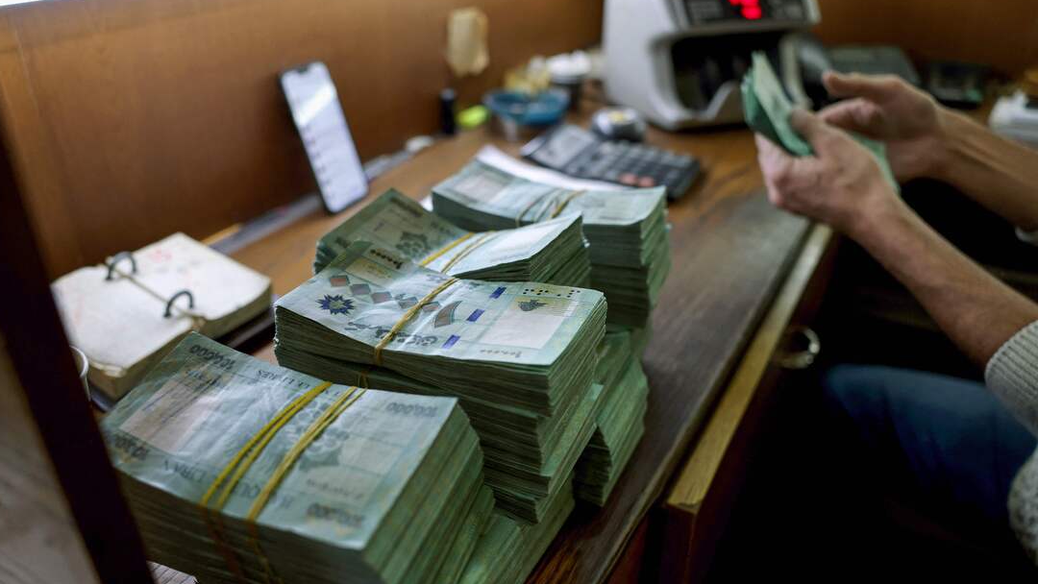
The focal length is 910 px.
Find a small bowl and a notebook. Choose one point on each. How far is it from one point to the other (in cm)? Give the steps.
Small bowl: at (527, 109), depth ~ 98.8 cm
Notebook: at (155, 305), depth ~ 63.0 cm
Difference across the image ~ 36.3 cm
Depth difference = 98.8 - 63.0 = 35.8 cm
Straight-line distance = sqrt(difference across the image**2 + depth difference**2) = sqrt(36.3**2 + 35.8**2) = 51.0 cm
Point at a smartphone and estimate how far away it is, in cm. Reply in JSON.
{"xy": [325, 135], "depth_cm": 82.1}
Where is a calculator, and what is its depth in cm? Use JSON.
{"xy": [611, 161], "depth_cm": 89.6}
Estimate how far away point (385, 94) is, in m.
0.926
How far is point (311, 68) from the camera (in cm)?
81.9
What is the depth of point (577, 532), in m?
0.518
